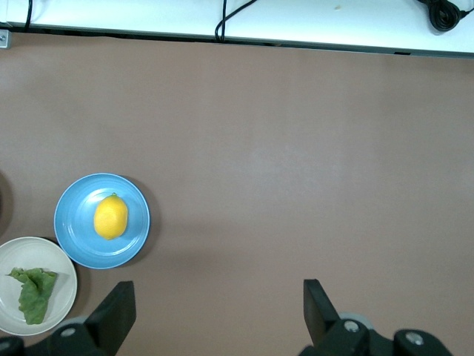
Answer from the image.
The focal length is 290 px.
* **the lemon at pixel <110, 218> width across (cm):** 6.1
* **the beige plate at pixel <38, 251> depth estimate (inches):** 23.8
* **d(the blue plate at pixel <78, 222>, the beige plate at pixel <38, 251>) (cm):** 10.2
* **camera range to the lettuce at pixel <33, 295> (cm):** 58.1
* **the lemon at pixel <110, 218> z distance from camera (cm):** 55.6
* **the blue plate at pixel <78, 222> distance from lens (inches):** 24.0
